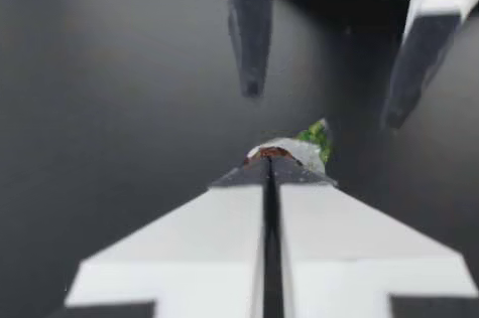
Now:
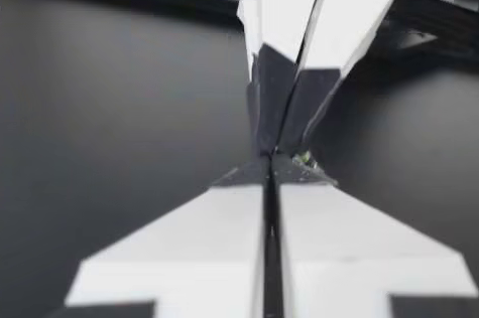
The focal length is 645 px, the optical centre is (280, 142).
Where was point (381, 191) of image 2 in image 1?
[411, 145]
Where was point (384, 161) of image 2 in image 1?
[413, 113]
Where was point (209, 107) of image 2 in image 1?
[229, 68]
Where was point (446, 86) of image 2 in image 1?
[475, 29]
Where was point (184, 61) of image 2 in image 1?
[201, 22]
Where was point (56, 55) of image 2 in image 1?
[72, 25]
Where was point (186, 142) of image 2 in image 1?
[207, 106]
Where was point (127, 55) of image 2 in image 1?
[143, 20]
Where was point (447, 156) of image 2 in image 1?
out of view
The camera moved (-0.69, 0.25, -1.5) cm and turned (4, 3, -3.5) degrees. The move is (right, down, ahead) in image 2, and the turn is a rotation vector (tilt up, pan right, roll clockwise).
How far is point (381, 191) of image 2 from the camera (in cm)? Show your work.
Same point in image 1: (411, 145)
Lens distortion: small
With the camera's turn undone = (411, 145) rotated by (-4, -3, 3.5) degrees = (375, 197)
Shift in x = 375 - 381 = -6 px, too small to triangulate
Depth ~ 47.2 cm
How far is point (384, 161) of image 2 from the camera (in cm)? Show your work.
Same point in image 1: (413, 113)
Lens distortion: small
With the camera's turn undone = (413, 113) rotated by (-4, -3, 3.5) degrees = (378, 165)
Shift in x = 378 - 384 = -6 px, too small to triangulate
Depth ~ 49.9 cm
